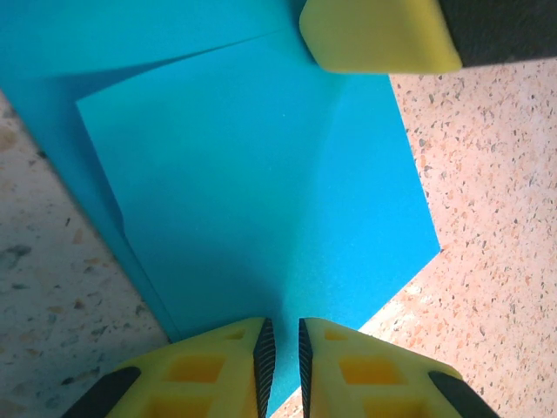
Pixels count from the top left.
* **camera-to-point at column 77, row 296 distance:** 2.8 in
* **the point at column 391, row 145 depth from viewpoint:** 4.3 in
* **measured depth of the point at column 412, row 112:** 4.5 in
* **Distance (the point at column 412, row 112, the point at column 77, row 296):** 4.3 in
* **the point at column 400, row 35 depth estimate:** 2.5 in
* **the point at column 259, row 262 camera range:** 3.5 in
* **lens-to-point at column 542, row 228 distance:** 6.7 in
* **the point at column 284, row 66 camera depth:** 3.5 in
